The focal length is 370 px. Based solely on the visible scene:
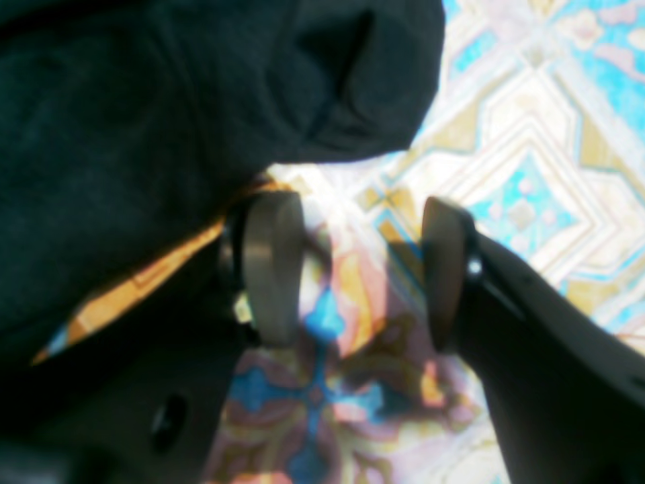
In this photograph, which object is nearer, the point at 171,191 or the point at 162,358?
the point at 162,358

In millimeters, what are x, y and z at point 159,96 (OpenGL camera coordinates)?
(-50, 45, -120)

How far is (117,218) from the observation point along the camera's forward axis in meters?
0.116

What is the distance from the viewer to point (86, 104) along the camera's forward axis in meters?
0.120

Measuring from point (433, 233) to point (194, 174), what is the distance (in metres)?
0.076

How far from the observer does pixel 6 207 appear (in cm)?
12.0

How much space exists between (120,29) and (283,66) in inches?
2.15

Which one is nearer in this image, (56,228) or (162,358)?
(162,358)

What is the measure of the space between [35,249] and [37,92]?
0.159ft

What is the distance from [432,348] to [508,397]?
47 mm

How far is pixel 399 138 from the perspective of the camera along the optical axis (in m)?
0.113

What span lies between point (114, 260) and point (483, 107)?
0.414ft

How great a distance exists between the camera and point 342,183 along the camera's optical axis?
0.122 meters

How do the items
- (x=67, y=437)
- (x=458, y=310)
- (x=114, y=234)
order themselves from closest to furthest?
(x=67, y=437) → (x=458, y=310) → (x=114, y=234)

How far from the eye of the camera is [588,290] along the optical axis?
0.378 ft

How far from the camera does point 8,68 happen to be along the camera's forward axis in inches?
4.73

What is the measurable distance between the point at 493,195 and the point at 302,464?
0.108m

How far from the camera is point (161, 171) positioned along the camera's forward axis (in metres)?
0.119

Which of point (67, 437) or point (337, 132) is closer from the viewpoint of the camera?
point (67, 437)

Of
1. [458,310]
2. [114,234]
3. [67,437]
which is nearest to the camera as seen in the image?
[67,437]

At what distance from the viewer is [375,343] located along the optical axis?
11.9 cm

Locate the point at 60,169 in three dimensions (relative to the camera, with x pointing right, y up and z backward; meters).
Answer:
(-0.080, 0.022, -0.120)

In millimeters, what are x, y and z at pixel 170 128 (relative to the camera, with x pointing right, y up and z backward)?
(-47, 36, -120)
